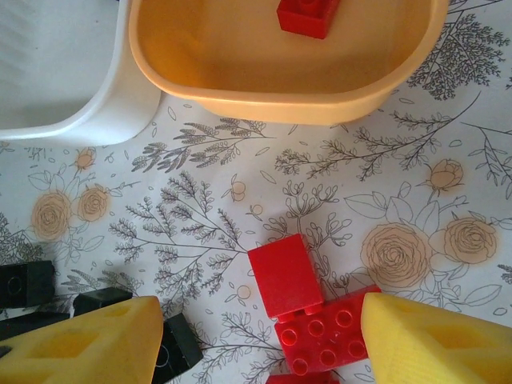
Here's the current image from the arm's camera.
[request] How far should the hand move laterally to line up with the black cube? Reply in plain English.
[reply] 48 mm left, more or less.
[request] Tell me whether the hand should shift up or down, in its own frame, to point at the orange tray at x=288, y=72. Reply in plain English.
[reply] You'd move up.
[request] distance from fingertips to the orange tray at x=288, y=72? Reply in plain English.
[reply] Approximately 170 mm.
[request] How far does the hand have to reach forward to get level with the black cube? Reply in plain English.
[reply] 62 mm forward.
